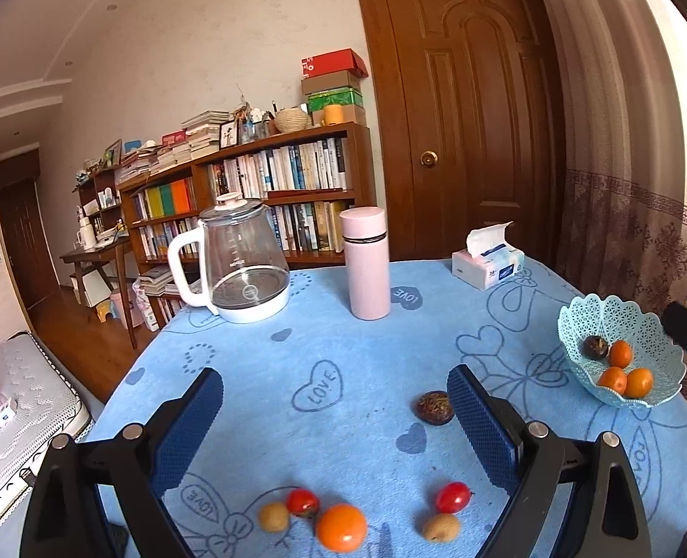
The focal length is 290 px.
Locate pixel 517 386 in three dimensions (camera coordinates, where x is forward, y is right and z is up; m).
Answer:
(0.278, 0.200, -0.122)

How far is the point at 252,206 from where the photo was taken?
17.02 inches

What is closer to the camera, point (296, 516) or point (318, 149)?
point (296, 516)

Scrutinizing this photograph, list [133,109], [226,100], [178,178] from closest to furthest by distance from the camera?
[226,100] → [178,178] → [133,109]

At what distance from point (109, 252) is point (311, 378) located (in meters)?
1.893

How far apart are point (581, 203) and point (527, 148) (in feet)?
1.194

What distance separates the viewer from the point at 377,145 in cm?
117.9

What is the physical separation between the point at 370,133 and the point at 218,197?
3.096 ft

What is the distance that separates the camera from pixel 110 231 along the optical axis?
166.4 centimetres

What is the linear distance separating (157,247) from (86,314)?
1.649m

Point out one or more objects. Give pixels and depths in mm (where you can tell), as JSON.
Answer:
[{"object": "dark wrinkled fruit", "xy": [434, 406], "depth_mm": 259}, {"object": "teal lattice bowl", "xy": [643, 324]}]

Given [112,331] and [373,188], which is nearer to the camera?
[373,188]

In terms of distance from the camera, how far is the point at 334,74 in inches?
37.57

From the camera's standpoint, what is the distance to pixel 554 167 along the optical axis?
0.944 metres

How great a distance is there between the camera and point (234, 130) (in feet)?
3.786

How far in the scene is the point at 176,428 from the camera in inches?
2.72

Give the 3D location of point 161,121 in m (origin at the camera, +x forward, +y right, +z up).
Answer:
(1.459, -1.189, 1.053)

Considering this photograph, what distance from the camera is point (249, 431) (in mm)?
267
